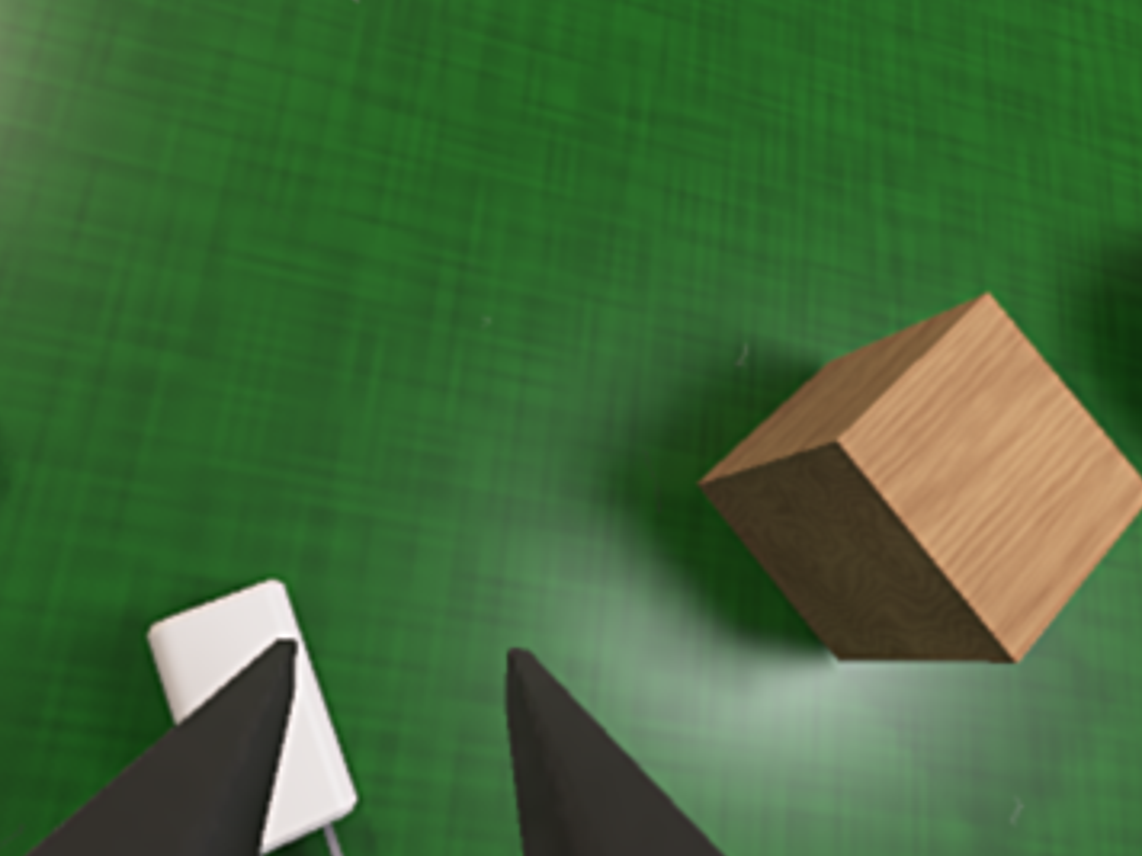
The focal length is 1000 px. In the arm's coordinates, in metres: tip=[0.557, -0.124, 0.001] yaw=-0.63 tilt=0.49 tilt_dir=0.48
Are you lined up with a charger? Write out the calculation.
Charger: pixel (309, 755)
Spot straight below the gripper: (330, 665)
Offset right in the picture ≈ -0.005 m
Offset up in the picture ≈ -0.015 m
Picture right, in the arm's axes = (cos(yaw), sin(yaw)) = (cos(-0.63), sin(-0.63)) = (0.808, -0.589)
Picture up, in the arm's axes = (-sin(yaw), cos(yaw)) = (0.589, 0.808)
Move = offset right × picture right + offset up × picture up = -0.005 × (0.808, -0.589) + (-0.015) × (0.589, 0.808) = (-0.013, -0.009) m
Target = tip + move = (0.557, -0.124) + (-0.013, -0.009) = (0.544, -0.133) m
Distance to move = √((-0.013)² + (-0.009)²) = 0.016 m
Lined up (within 0.02 m)? 0.016 < 0.02, so yes
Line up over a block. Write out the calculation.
Block: pixel (931, 495)
Spot straight below the gripper: (330, 665)
Offset right in the picture ≈ 0.100 m
Offset up in the picture ≈ 0.034 m
Picture right, in the arm's axes = (cos(yaw), sin(yaw)) = (cos(-0.63), sin(-0.63)) = (0.808, -0.589)
Picture up, in the arm's axes = (-sin(yaw), cos(yaw)) = (0.589, 0.808)
Move = offset right × picture right + offset up × picture up = 0.100 × (0.808, -0.589) + 0.034 × (0.589, 0.808) = (0.101, -0.031) m
Target = tip + move = (0.557, -0.124) + (0.101, -0.031) = (0.658, -0.155) m
Distance to move = √(0.101² + (-0.031)²) = 0.106 m
Lined up before the move (within 0.02 m)? 0.106 ≥ 0.02, so no
